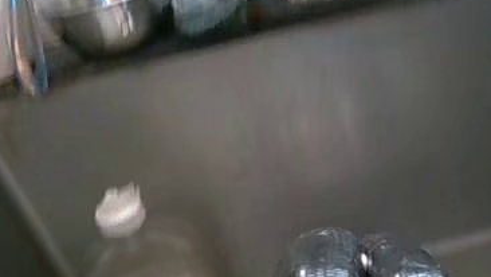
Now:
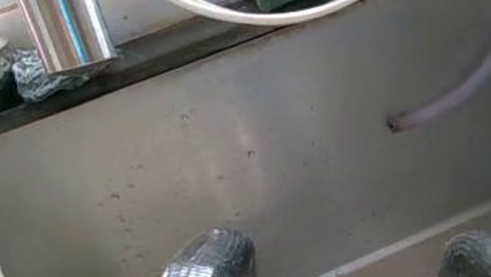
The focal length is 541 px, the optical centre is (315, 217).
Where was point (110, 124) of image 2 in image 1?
[254, 68]
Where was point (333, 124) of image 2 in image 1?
[464, 99]
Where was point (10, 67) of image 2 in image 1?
[169, 2]
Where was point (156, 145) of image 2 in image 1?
[292, 96]
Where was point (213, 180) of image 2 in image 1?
[338, 139]
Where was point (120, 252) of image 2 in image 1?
[236, 195]
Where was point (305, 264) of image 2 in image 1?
[405, 235]
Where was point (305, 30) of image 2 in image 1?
[459, 1]
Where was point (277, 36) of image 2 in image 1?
[430, 5]
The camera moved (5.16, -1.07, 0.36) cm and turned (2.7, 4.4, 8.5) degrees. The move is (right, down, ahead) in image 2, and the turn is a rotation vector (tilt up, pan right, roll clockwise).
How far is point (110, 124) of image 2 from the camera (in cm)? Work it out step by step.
Match in image 1: (254, 68)
Lens distortion: small
With the camera's turn undone = (254, 68) rotated by (-2.7, -4.4, -8.5) degrees = (193, 107)
Parallax in x = 193 - 110 = 83 px
Pixels from centre = 193 - 315 = -122 px
Depth = (focal length * move right - pixels from centre * move ahead) / parallax = (541 * 5.16 - (-122) * 0.36) / 83 = (2791.56 - (-43.92)) / 83 = 2835.48 / 83 = 34.2 cm
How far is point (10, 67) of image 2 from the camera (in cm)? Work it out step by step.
Match in image 1: (169, 2)
Lens distortion: small
With the camera's turn undone = (169, 2) rotated by (-2.7, -4.4, -8.5) degrees = (97, 53)
Parallax in x = 97 - 10 = 87 px
Pixels from centre = 97 - 315 = -218 px
Depth = (focal length * move right - pixels from centre * move ahead) / parallax = (541 * 5.16 - (-218) * 0.36) / 87 = (2791.56 - (-78.48)) / 87 = 2870.04 / 87 = 33.0 cm
